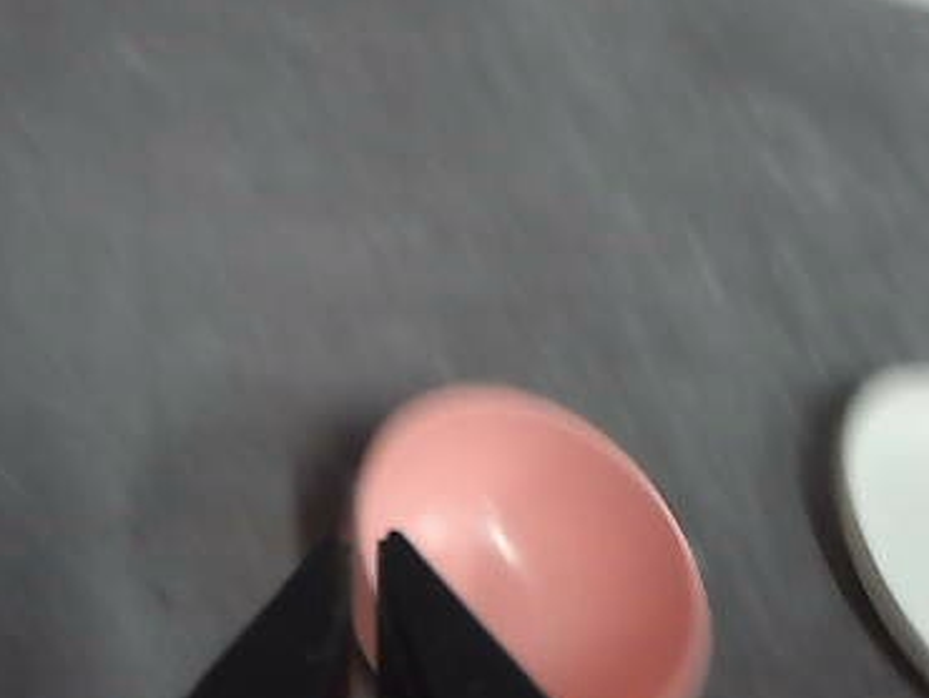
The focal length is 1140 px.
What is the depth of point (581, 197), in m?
0.576
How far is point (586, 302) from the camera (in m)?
0.527
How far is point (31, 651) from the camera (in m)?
0.329
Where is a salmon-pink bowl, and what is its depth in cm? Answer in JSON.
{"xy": [528, 508], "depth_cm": 40.4}
